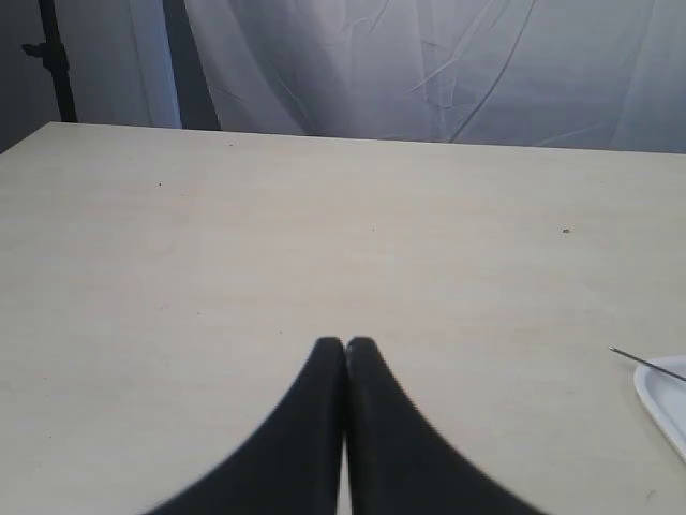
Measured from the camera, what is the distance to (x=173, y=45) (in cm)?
71.2

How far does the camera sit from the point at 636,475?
0.291m

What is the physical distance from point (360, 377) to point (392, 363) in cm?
26.3

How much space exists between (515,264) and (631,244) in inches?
4.80

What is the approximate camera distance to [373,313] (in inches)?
15.29

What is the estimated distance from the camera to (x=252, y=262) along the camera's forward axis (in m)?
0.434

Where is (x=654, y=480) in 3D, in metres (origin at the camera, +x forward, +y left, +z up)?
(0.289, -0.170, -0.134)

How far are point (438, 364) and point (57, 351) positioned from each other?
25.0 cm

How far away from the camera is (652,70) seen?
0.691 m

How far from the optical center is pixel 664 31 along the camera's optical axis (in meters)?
0.663

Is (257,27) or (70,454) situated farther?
(257,27)

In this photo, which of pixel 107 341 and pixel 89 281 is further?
pixel 89 281

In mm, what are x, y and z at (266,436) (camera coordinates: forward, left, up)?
(77, 11, -29)

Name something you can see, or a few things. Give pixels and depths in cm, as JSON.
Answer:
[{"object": "skewer", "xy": [645, 363], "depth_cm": 35.0}, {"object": "tray", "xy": [666, 399], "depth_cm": 33.4}]

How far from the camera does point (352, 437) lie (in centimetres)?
9.4

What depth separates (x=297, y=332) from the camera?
0.369m

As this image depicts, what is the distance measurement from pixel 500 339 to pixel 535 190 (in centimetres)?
23.8

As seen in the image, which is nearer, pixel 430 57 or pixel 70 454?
pixel 70 454
